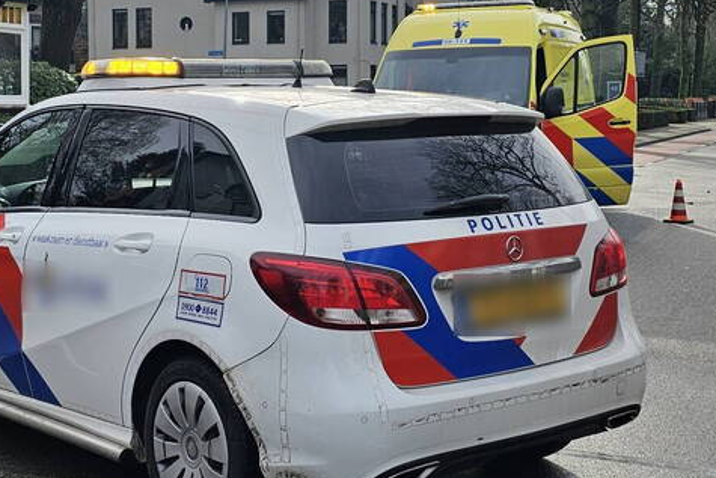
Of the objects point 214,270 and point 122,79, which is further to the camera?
point 122,79

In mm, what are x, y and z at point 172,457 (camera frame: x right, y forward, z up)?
(-675, 4592, -790)

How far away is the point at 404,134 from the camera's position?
4582mm

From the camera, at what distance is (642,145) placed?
36.1m

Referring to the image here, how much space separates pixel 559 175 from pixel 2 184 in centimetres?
252

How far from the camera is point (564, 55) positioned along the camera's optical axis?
1555cm

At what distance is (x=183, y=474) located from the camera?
456 centimetres

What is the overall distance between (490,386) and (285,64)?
2.33 m

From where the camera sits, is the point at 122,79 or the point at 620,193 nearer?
the point at 122,79

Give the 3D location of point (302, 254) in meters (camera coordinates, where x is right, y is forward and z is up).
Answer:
(-0.19, 4.16, -0.05)

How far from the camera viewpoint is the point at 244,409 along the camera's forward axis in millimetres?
4250

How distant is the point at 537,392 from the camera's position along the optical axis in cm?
449

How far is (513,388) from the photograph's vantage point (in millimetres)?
4420

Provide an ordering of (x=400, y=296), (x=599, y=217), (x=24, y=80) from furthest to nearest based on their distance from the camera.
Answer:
(x=24, y=80) → (x=599, y=217) → (x=400, y=296)

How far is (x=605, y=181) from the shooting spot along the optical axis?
15.1 metres

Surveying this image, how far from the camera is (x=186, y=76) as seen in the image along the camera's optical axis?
5.56 m

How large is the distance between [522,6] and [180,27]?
1872 inches

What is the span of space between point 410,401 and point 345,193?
735mm

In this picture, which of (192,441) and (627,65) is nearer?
(192,441)

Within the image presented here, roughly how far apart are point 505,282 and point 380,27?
5735cm

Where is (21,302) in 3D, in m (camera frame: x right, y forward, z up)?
(-1.42, 5.26, -0.27)

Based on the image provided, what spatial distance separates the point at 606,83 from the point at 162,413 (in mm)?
11465

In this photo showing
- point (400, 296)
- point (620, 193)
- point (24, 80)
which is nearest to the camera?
point (400, 296)
